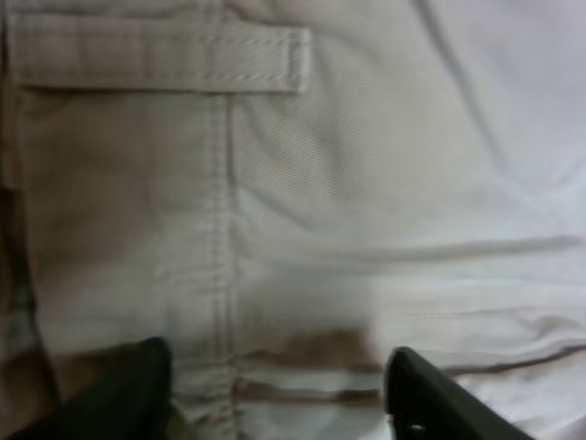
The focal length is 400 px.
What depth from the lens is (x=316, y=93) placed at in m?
0.10

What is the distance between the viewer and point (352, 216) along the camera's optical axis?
10.8 cm

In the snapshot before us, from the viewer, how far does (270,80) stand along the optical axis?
9.9 cm

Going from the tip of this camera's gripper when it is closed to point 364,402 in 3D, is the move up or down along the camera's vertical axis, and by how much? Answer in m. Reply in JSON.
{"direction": "down", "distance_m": 0.018}

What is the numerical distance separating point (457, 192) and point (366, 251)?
32mm

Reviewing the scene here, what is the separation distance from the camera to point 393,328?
0.11 m

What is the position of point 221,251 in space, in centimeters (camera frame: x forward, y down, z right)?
(10.0, 0.8, -1.8)

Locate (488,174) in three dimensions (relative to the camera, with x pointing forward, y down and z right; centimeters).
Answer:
(11.9, -1.4, 5.8)

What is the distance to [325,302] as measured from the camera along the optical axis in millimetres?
109

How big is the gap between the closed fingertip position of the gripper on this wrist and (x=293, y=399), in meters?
0.02

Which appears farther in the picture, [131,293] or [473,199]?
[473,199]

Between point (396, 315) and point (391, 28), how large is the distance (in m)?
0.08

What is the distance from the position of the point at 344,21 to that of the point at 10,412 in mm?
126

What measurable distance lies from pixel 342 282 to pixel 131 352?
57 millimetres

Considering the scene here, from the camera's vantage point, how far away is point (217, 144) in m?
0.10

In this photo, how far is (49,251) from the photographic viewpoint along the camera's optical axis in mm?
92

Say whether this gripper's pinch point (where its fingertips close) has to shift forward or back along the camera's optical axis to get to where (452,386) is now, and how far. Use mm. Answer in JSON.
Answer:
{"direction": "back", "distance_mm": 23}

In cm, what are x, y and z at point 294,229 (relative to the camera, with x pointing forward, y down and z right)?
(10.5, 0.2, 0.0)

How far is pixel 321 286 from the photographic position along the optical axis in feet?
0.36

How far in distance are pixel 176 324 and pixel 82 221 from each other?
3.4 centimetres

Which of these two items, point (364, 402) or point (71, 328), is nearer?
point (71, 328)

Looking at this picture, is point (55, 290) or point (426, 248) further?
point (426, 248)

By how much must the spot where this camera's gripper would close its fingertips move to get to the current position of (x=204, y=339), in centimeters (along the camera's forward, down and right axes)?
(0.6, -0.4, -1.9)

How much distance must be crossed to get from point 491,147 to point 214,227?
3.32 inches

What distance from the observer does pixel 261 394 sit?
0.351 ft
